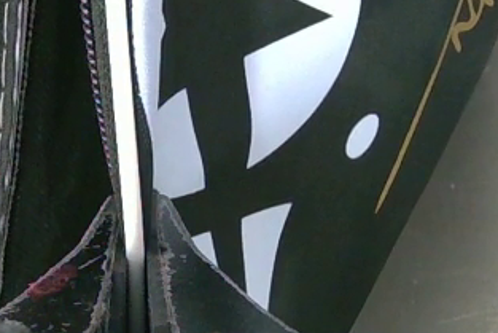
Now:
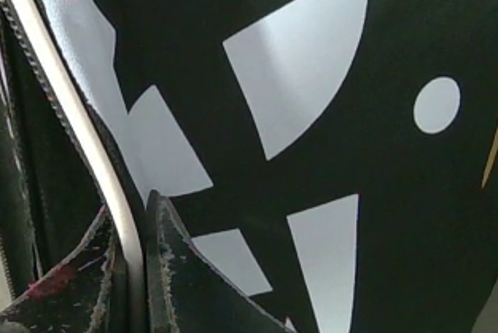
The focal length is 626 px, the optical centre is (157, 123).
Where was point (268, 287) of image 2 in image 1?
hidden
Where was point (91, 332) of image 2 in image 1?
on the gripper
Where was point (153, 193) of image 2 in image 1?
moved
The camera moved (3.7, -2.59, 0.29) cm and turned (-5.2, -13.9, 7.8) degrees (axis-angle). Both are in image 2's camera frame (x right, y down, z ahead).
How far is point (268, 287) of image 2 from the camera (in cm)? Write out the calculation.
Same point in image 1: hidden, so can't triangulate
Depth ≈ 19.5 cm
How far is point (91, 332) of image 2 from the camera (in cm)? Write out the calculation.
Same point in image 1: it moves with the camera, so can't triangulate
Depth ≈ 7.3 cm
